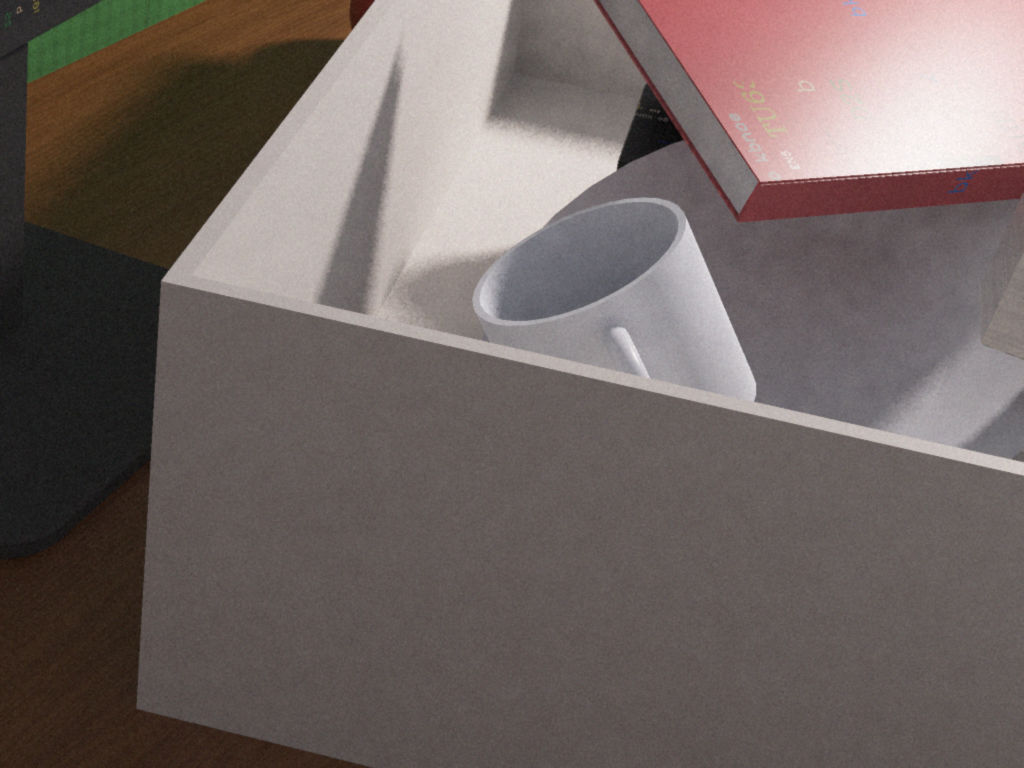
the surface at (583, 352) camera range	806 millimetres.
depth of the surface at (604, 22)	1243 millimetres.
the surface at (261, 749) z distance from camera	760 millimetres.
